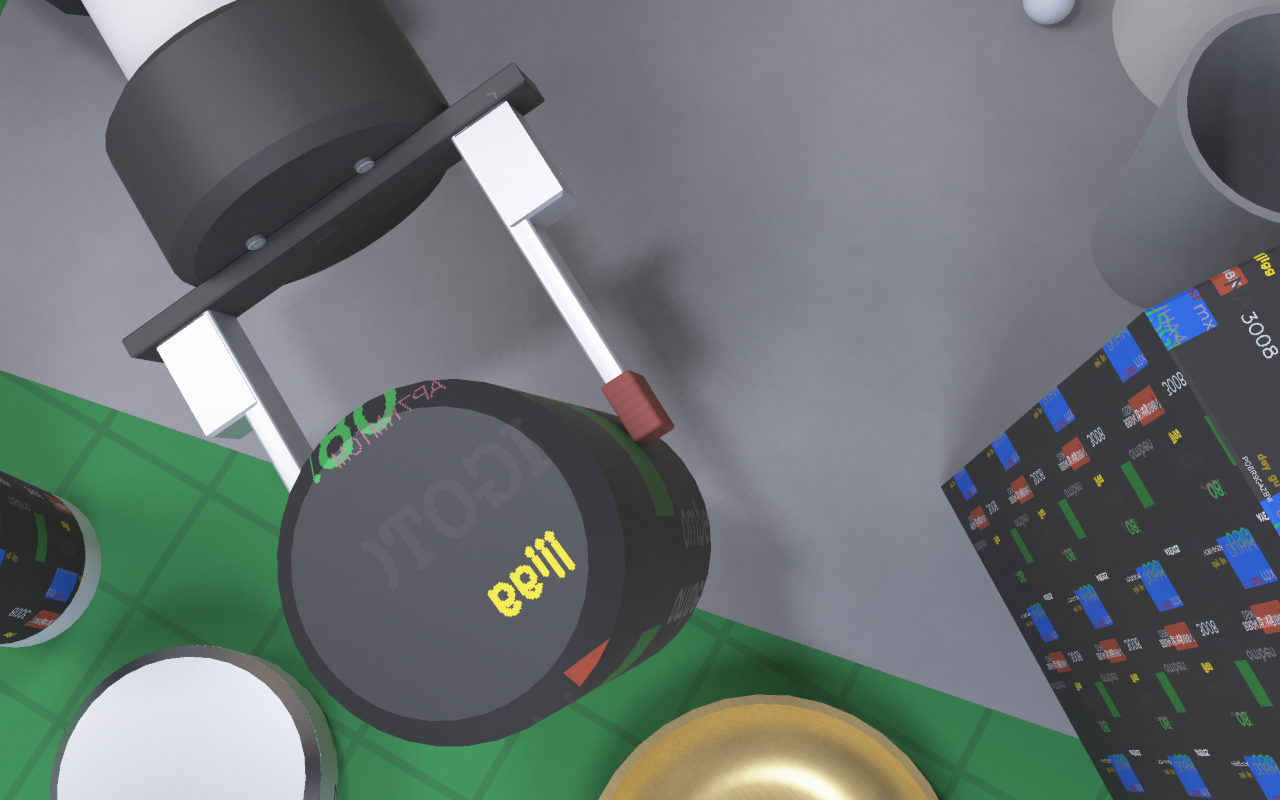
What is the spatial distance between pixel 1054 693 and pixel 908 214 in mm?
178

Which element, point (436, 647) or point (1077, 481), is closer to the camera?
point (436, 647)

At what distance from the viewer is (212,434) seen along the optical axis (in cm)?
35.9

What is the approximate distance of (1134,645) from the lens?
0.392m

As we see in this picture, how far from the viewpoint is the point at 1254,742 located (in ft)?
1.134

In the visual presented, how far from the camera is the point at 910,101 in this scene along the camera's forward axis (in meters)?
0.535

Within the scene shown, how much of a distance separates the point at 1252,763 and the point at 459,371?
0.937ft

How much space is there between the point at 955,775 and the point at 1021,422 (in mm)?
144

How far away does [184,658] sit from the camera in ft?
1.479

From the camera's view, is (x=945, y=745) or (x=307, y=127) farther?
(x=945, y=745)

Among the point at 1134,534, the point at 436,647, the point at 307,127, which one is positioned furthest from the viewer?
the point at 1134,534

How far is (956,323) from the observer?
1.687 feet

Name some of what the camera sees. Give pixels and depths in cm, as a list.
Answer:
- jar (484, 558): 27.9 cm

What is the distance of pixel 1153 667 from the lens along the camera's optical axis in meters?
0.386

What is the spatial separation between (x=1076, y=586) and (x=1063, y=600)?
17mm

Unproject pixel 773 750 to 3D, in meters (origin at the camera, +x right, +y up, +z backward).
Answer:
(0.044, -0.116, -0.470)

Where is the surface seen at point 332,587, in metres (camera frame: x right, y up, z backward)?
(-0.062, -0.038, -0.286)

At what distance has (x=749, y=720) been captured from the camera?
465mm
